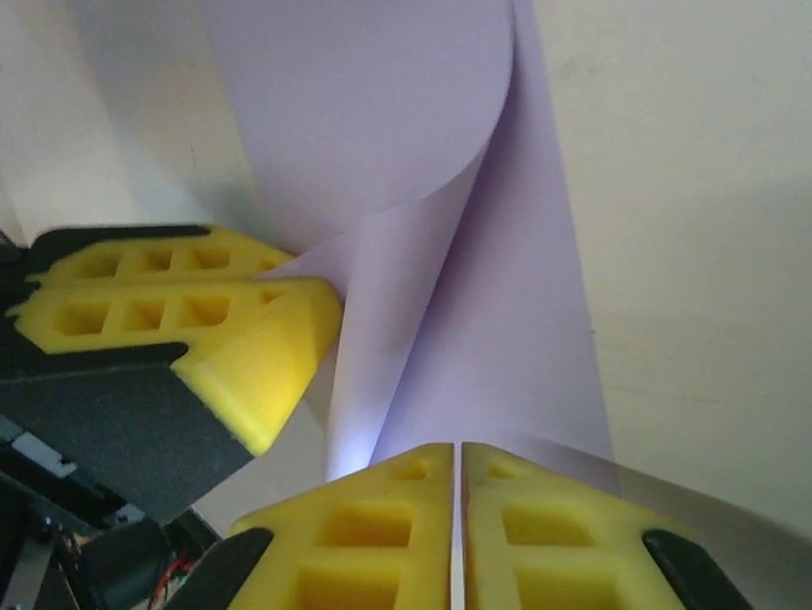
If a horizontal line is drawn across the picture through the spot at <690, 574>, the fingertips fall above it.
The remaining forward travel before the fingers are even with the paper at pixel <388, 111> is 3.7cm.
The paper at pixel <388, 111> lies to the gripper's left.
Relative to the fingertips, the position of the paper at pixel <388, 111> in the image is higher.
